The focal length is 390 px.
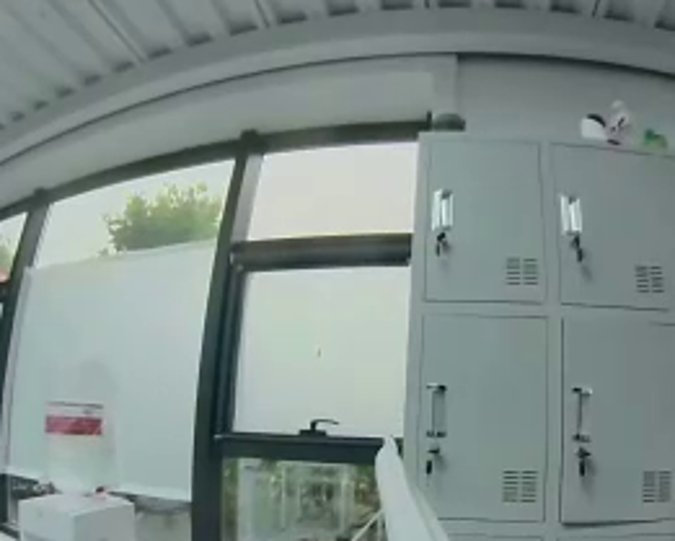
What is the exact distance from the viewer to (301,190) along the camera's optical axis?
7.184 feet

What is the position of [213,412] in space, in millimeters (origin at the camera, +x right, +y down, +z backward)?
(-580, 609, -1702)

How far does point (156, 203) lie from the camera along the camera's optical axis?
97.65 inches

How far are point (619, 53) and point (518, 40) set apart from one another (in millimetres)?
470

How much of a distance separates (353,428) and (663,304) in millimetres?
1248

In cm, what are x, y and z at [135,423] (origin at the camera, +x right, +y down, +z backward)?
(-109.0, 72.7, -192.0)

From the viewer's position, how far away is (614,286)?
744 mm

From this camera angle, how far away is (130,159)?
2.61 metres

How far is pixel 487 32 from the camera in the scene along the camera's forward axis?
5.412 feet

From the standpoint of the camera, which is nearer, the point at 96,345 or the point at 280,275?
the point at 280,275

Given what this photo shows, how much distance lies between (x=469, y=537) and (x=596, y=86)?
1.96 metres

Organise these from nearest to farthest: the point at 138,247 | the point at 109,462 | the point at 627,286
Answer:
1. the point at 627,286
2. the point at 109,462
3. the point at 138,247

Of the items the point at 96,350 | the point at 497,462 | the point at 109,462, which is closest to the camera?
the point at 497,462

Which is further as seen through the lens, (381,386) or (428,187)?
(381,386)

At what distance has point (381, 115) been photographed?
2.11m

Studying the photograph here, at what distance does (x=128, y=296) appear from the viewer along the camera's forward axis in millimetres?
2243

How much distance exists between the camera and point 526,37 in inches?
63.60

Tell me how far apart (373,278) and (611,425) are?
1250 millimetres

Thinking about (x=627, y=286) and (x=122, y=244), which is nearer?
(x=627, y=286)

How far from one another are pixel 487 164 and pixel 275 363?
1.25m

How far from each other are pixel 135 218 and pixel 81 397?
1475 millimetres

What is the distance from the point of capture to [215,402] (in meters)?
1.72

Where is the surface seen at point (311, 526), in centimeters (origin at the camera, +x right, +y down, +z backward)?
(-16.2, 108.7, -147.6)
